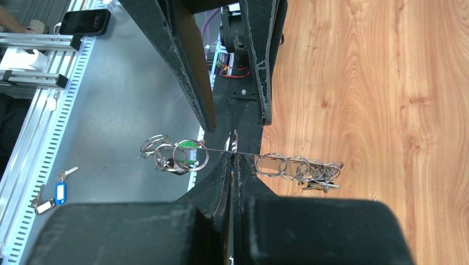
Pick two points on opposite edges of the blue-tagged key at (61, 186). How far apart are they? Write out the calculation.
Real size ≈ 7.3 cm
Edge pixels: (55, 202), (68, 170)
Apparent size = √((68 - 55)² + (202 - 170)²) = 35 px
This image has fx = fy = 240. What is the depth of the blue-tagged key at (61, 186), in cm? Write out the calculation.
Distance from the camera = focal length · real size / apparent size = 240 · 7.3 / 35 = 50.1 cm
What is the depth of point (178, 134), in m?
0.507
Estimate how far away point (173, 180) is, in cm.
48.2
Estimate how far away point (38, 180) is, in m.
0.538
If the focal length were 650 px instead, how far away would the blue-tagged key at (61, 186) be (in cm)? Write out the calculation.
Distance from the camera = focal length · real size / apparent size = 650 · 7.3 / 35 = 135.6 cm
